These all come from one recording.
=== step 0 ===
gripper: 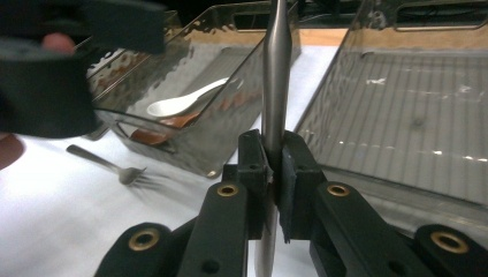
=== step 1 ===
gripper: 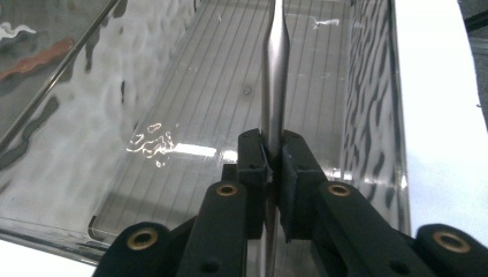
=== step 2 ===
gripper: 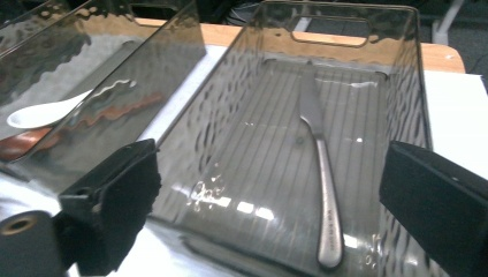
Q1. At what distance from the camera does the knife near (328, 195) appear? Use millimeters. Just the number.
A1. 199

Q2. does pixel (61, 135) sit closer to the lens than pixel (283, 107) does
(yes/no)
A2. yes

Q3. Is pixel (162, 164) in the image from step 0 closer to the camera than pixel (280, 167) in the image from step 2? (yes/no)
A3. no

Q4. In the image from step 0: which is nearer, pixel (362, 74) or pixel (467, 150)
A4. pixel (467, 150)

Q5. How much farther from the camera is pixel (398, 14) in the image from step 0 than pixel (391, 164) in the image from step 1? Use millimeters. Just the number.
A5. 197

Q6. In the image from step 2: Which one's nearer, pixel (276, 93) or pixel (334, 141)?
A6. pixel (334, 141)

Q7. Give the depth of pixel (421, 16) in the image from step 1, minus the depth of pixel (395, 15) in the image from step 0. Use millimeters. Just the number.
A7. -71

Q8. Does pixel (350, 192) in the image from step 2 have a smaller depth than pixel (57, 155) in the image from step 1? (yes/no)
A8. no

